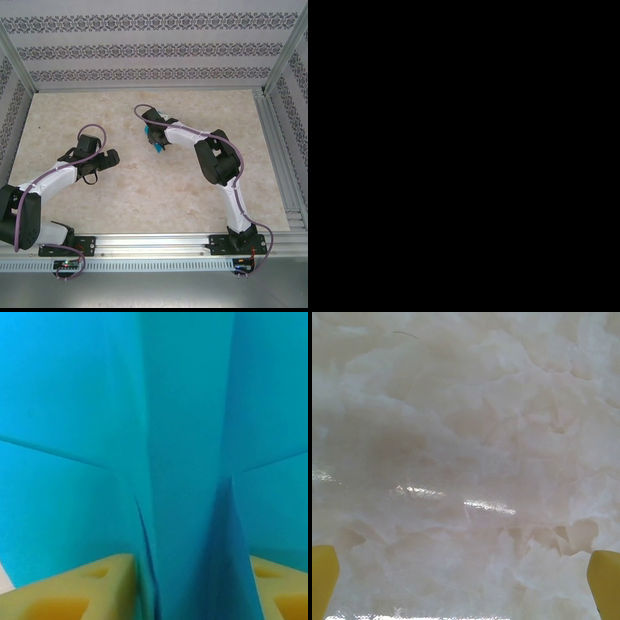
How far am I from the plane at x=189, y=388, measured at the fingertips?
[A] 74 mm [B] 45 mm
[B]
